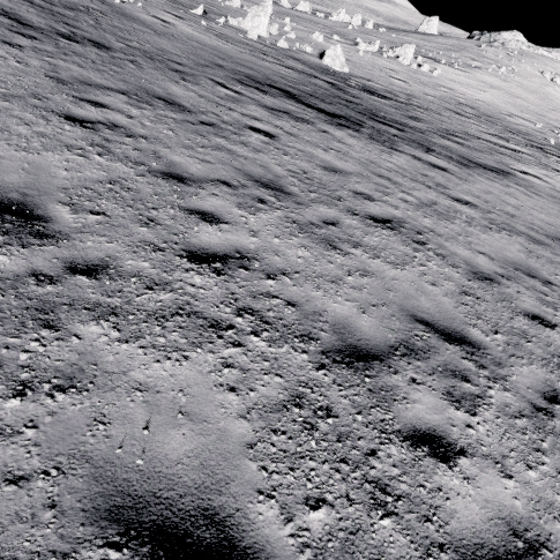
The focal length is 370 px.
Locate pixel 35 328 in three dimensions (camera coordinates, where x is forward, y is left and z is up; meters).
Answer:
(3.21, 2.11, -0.42)

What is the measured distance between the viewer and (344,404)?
3582 mm

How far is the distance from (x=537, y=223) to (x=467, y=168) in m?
3.90

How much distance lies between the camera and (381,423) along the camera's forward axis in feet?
11.6

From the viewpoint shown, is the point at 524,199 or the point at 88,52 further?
the point at 524,199

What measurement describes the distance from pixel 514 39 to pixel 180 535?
78.4 m

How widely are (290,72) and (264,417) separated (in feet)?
59.8

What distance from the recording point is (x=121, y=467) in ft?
8.43

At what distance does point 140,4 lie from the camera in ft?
59.8

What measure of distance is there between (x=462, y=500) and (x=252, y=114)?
390 inches

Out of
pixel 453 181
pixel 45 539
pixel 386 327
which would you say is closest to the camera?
pixel 45 539

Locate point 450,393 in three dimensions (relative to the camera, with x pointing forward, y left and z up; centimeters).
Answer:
(416, -196, -130)

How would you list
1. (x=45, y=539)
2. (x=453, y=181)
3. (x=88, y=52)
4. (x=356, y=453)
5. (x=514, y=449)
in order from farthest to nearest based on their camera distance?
1. (x=453, y=181)
2. (x=88, y=52)
3. (x=514, y=449)
4. (x=356, y=453)
5. (x=45, y=539)

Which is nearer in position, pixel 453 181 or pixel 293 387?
pixel 293 387

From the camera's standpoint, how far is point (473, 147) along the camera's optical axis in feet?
59.0

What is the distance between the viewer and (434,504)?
307 cm

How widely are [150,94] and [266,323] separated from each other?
24.6 feet

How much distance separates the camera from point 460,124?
22.0 metres

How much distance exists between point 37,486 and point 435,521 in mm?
2961

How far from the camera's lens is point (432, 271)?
6387 millimetres

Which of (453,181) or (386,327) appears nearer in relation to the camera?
(386,327)

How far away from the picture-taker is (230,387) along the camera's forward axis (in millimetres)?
3340

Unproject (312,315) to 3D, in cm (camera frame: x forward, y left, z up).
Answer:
(447, -39, -44)
